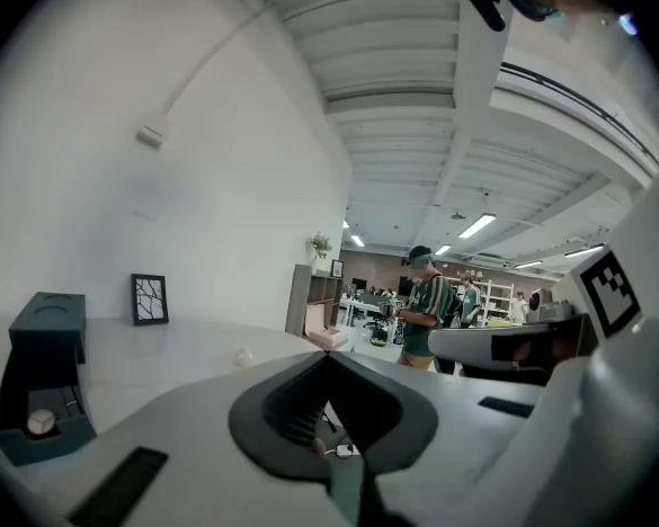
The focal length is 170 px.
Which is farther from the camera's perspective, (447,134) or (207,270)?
(447,134)

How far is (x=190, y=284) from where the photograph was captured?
0.522 m

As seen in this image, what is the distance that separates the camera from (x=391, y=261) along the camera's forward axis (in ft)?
13.047

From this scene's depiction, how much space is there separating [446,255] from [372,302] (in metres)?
2.509

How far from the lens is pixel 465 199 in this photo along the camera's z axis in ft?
7.373

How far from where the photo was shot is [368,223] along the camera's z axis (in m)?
3.966

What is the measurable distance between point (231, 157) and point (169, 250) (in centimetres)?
45.5

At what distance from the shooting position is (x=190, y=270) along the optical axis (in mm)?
521

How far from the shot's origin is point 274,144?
2.691 ft

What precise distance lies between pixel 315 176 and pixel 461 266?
14.603 ft

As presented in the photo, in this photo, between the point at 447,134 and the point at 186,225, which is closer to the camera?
the point at 186,225

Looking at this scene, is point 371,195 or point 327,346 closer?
point 327,346

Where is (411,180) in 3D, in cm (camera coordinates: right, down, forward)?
(125.4, -127.2, 232.8)

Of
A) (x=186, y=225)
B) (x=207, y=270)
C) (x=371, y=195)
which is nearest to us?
(x=186, y=225)

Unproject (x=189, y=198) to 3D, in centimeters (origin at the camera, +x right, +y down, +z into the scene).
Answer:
(-49.0, -23.3, 48.0)

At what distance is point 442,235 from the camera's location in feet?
12.567

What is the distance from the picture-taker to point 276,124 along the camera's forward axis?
2.611ft

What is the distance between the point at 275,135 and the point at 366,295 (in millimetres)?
3300

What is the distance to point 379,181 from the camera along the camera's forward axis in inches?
101.17

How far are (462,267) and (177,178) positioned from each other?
17.306 feet

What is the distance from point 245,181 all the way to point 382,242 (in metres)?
4.098

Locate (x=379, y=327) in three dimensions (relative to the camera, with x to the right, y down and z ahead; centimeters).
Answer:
(107.7, 137.6, 347.3)

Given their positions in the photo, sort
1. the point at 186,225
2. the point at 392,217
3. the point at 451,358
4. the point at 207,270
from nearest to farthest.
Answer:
the point at 451,358 < the point at 186,225 < the point at 207,270 < the point at 392,217
